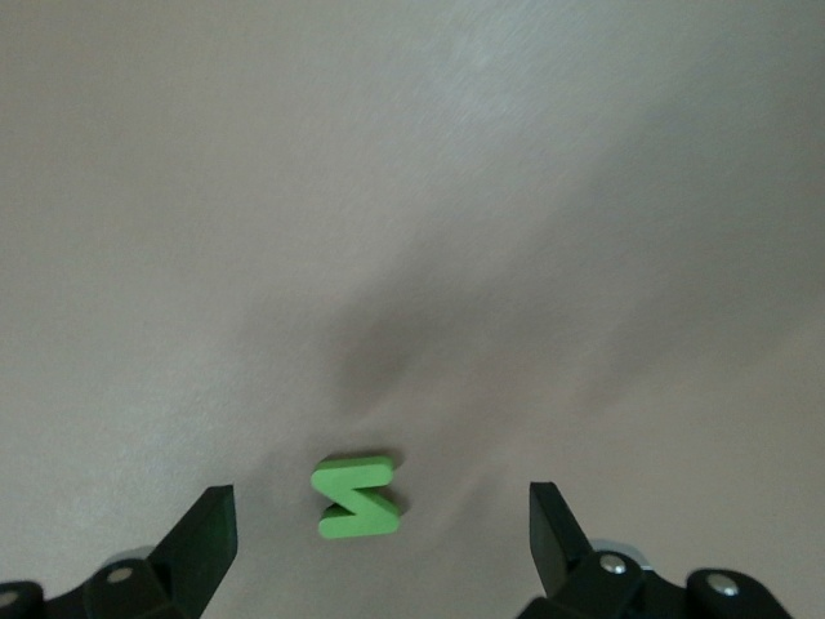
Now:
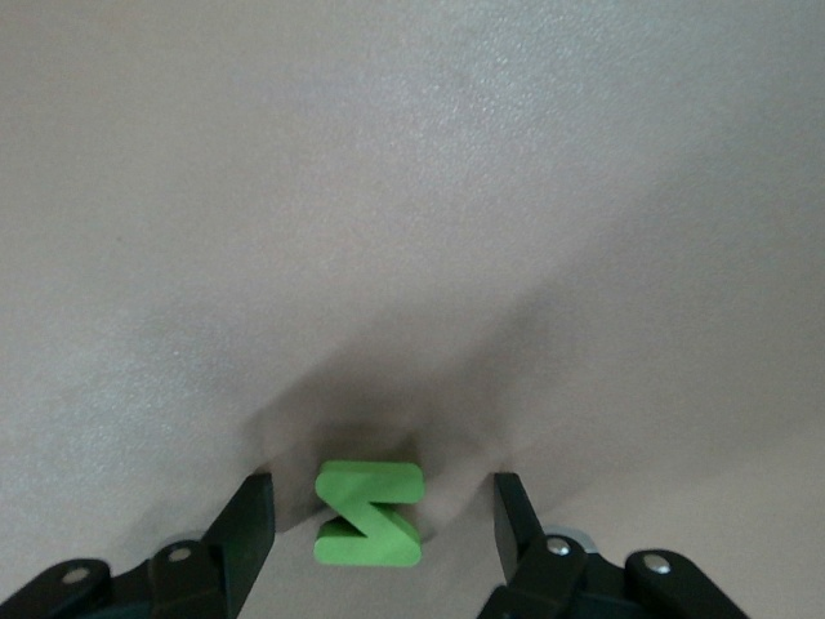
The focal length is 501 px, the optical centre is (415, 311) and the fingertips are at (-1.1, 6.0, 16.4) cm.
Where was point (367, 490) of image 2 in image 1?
[350, 480]
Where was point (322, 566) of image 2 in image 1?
[326, 540]
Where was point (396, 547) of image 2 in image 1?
[378, 520]
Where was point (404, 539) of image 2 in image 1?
[384, 514]
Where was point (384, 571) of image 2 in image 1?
[372, 539]
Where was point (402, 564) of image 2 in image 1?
[384, 532]
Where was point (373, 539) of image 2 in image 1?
[360, 516]
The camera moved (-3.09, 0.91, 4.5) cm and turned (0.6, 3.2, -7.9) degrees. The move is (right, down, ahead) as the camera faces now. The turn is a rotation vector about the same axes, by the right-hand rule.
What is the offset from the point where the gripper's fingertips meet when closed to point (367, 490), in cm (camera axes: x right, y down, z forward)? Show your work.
Match in image 1: (350, 480)
Lens distortion: small
With the camera's turn undone = (350, 480) rotated by (-0.6, -3.2, 7.9) degrees = (298, 475)
Shift in x = 298 - 367 = -69 px
Pixels from centre = 298 - 415 = -117 px
Depth = (focal length × move right - pixels from centre × move ahead) / shift = (501 × (-3.09) - (-117) × 4.5) / (-69) = (-1548.09 - (-526.5)) / (-69) = -1021.59 / (-69) = 14.8 cm
Right of the camera = (x - centre x) × depth / focal length = (367 - 415) × 14.8 / 501 = -1.4 cm
Down from the camera = (y - centre y) × depth / focal length = (490 - 311) × 14.8 / 501 = 5.3 cm
Offset = (right, down, depth) - fingertips = (-1.4, 5.3, 14.8) - (-1.1, 6.0, 16.4) = (-0.3, -0.7, -1.6) cm
Is that point where the fingertips would close? yes
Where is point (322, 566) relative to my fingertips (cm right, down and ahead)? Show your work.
Match in image 1: (326, 540)
Lens distortion: small
With the camera's turn undone = (326, 540) rotated by (-0.6, -3.2, 7.9) degrees = (265, 533)
Shift in x = 265 - 322 = -57 px
Pixels from centre = 265 - 415 = -150 px
Depth = (focal length × move right - pixels from centre × move ahead) / shift = (501 × (-3.09) - (-150) × 4.5) / (-57) = (-1548.09 - (-675)) / (-57) = -873.09 / (-57) = 15.3 cm
Right of the camera = (x - centre x) × depth / focal length = (322 - 415) × 15.3 / 501 = -2.8 cm
Down from the camera = (y - centre y) × depth / focal length = (566 - 311) × 15.3 / 501 = 7.8 cm
Offset = (right, down, depth) - fingertips = (-2.8, 7.8, 15.3) - (-1.1, 6.0, 16.4) = (-1.7, 1.8, -1.1) cm
Is that point where the fingertips would close? no
